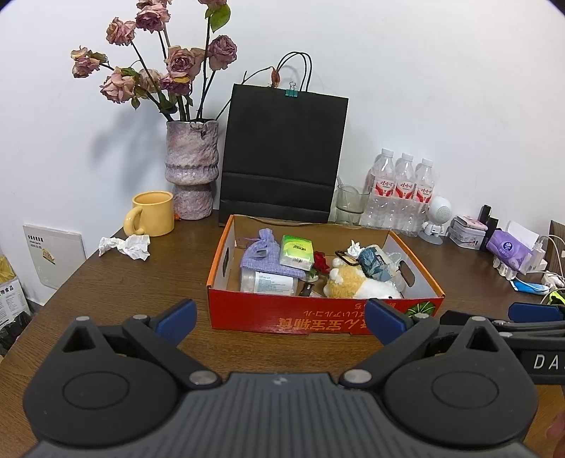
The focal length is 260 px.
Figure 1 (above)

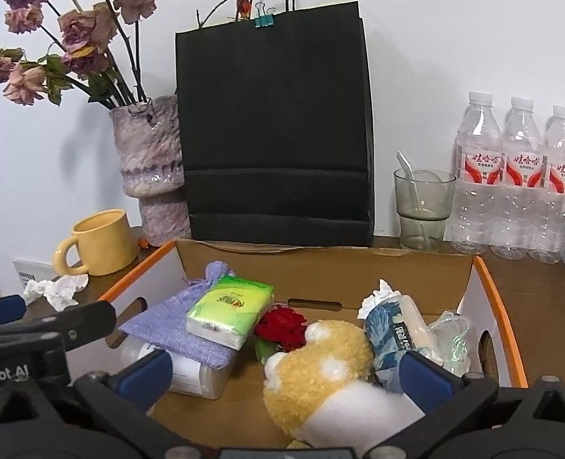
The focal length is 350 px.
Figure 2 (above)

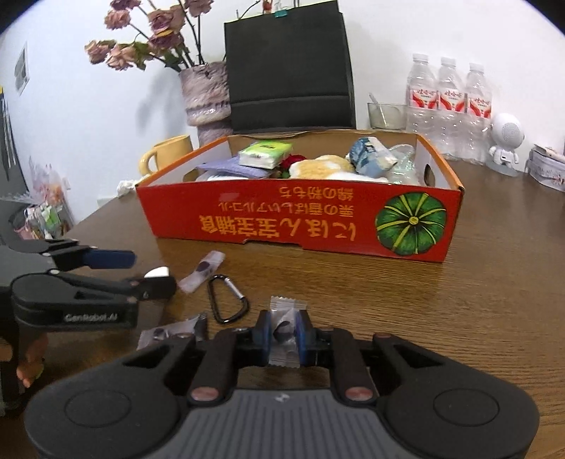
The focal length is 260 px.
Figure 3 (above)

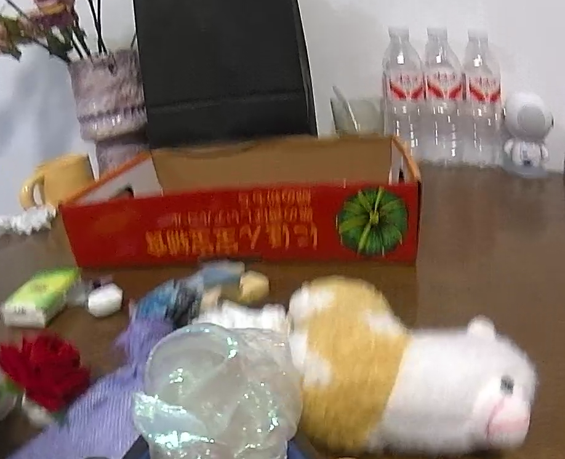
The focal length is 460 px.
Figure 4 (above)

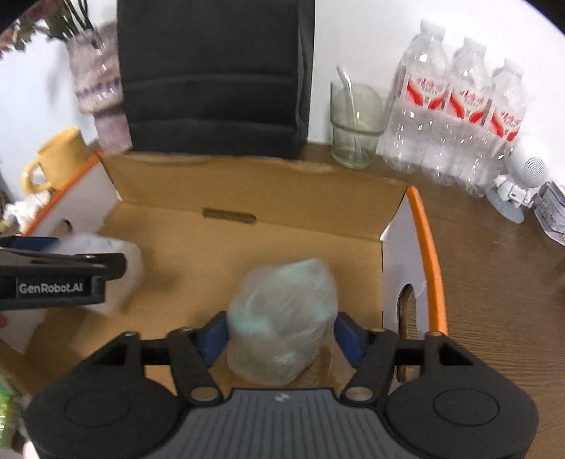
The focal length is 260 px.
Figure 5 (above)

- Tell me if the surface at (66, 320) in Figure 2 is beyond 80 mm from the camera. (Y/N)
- Y
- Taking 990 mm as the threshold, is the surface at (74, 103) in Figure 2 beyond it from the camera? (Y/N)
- N
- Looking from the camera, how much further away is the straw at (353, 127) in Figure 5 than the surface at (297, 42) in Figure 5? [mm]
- 111 mm.
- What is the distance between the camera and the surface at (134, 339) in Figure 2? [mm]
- About 258 mm from the camera.
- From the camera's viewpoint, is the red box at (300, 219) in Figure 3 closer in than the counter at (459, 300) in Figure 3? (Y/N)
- N
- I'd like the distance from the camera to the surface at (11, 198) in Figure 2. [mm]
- The depth is 878 mm.
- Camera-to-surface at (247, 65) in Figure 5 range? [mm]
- 225 mm.
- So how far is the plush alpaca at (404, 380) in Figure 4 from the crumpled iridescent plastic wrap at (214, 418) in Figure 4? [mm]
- roughly 91 mm
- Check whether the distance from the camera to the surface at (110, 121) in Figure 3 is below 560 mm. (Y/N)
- N
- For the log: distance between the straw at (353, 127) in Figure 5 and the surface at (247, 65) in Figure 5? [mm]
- My estimate is 155 mm.
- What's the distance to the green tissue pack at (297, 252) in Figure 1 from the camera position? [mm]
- It's roughly 400 mm from the lens.
